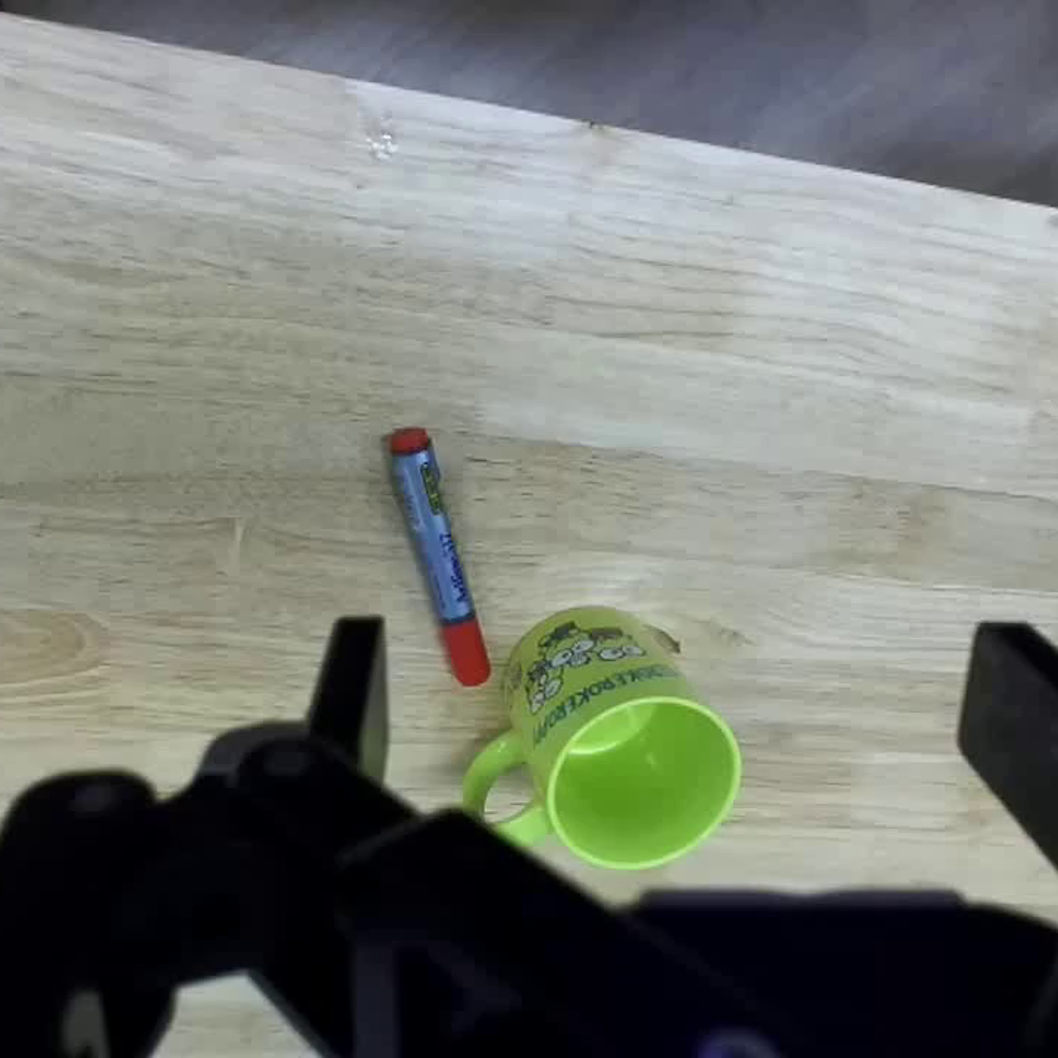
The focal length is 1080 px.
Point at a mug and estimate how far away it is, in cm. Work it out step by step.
Pixel: (642, 778)
Endpoints: (509, 704), (739, 786)
Apparent span = √((739 - 509)² + (786 - 704)²) = 244 px
Real span ≈ 10.8 cm
Distance = focal length · real span / apparent span = 1080 · 10.8 / 244 = 47.8 cm
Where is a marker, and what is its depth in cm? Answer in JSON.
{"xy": [437, 548], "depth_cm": 48.5}
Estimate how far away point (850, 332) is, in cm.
50.8
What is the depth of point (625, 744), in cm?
52.3
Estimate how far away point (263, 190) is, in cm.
43.7
